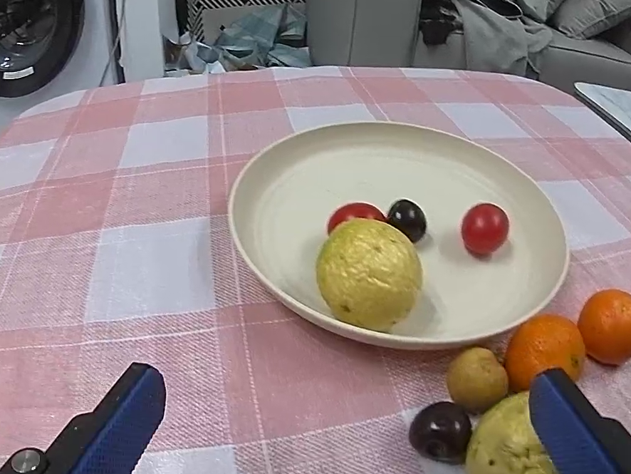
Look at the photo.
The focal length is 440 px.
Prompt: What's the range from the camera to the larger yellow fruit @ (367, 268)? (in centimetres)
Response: 17.8

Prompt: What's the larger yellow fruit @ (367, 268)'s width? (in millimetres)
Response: 46

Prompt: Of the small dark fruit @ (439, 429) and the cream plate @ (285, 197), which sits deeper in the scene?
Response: cream plate

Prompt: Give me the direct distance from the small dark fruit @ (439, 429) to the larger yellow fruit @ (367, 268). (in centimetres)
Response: 7.0

